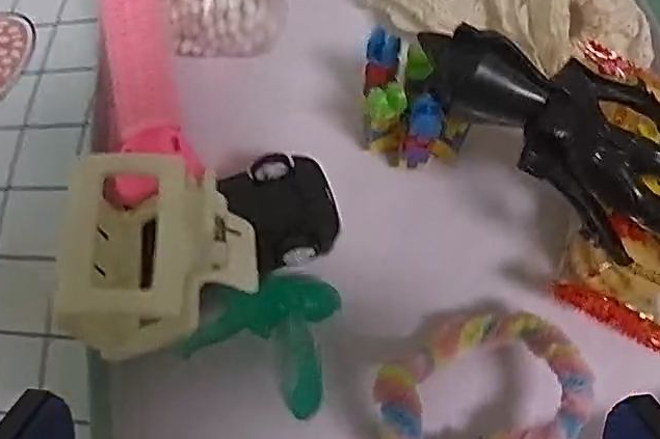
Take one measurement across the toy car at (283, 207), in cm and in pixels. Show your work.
Actual span ~ 3.6 cm
Edges: (259, 158), (309, 260)
Span in pixels = sqrt((309 - 259)**2 + (260 - 158)**2) = 114 px
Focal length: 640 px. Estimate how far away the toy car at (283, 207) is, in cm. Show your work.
Depth = focal length * actual span / span in pixels = 640 * 3.6 / 114 = 20.2 cm
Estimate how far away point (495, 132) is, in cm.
23.5
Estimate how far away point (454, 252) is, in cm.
21.5
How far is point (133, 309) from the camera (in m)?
0.15
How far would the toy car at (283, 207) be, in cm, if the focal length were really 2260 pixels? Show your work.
Depth = focal length * actual span / span in pixels = 2260 * 3.6 / 114 = 71.4 cm
